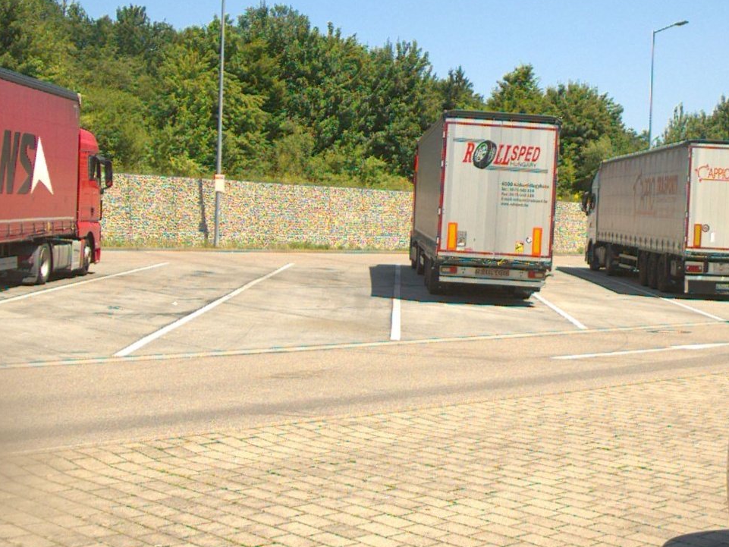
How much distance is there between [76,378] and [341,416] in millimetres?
4710

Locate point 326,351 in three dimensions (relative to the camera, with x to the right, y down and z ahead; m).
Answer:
(-0.51, 1.02, 16.86)

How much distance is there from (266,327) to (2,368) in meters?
6.22

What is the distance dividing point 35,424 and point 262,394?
8.50 feet

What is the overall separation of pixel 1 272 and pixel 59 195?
2753 millimetres

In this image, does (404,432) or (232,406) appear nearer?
(404,432)

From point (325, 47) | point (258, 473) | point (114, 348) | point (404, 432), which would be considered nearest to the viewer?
point (258, 473)

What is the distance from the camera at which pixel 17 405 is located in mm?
10984

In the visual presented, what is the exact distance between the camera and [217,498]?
21.7ft

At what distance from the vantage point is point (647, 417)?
9.75 metres

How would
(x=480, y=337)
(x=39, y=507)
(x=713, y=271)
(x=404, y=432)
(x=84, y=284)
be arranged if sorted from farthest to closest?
(x=713, y=271) → (x=84, y=284) → (x=480, y=337) → (x=404, y=432) → (x=39, y=507)

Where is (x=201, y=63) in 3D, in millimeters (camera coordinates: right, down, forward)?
(-6990, -8613, 52776)

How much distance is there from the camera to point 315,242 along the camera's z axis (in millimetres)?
52429

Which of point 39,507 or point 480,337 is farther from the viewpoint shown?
point 480,337

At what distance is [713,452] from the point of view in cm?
831

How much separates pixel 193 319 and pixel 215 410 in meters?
10.1

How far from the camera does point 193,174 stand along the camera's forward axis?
50.0 metres

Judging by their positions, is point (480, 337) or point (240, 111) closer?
point (480, 337)

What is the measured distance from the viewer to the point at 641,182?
3775 cm

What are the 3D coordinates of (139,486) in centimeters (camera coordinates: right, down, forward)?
(-125, 113, 692)

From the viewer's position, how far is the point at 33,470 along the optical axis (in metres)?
7.13

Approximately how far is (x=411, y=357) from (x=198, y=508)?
9.62 metres

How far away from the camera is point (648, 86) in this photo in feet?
223
